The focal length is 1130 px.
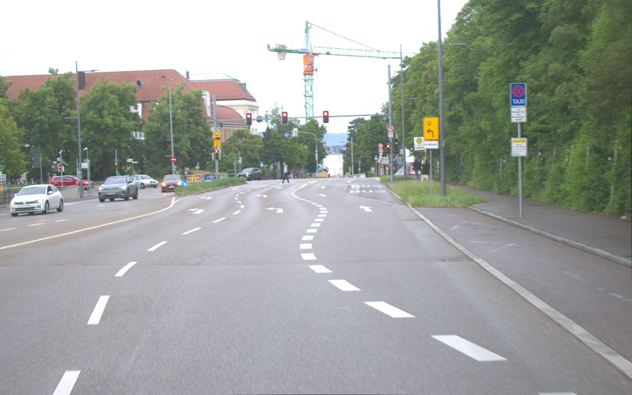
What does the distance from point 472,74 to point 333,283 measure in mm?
59944

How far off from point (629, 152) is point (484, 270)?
14.7 meters

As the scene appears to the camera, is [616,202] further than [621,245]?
Yes

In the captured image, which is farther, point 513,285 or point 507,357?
point 513,285

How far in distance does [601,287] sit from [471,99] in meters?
60.5

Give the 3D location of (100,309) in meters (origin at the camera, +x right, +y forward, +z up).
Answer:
(-2.47, 13.04, -1.33)

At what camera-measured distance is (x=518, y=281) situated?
50.3 ft

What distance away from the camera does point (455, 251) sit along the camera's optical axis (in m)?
21.6

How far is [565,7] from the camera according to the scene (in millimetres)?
42330

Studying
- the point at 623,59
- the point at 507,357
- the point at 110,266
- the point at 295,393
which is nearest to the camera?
the point at 295,393

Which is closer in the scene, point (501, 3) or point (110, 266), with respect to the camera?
point (110, 266)

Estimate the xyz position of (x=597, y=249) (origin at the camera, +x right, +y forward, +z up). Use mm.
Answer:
(4898, 19479, -961)

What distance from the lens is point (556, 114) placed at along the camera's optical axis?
40105mm

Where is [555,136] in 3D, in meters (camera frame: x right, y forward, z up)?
(8.96, 41.87, 2.10)

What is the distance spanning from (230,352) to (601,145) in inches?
950

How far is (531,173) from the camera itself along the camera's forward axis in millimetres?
49843

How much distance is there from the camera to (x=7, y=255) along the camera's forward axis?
21.9 metres

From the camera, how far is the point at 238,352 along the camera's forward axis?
989 centimetres

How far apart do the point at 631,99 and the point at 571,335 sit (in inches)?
746

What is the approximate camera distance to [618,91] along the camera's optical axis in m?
26.3

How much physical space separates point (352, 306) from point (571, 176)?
90.3 feet

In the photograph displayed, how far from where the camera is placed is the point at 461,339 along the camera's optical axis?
1040 cm

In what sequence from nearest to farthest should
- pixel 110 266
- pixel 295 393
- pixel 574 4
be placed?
pixel 295 393 < pixel 110 266 < pixel 574 4
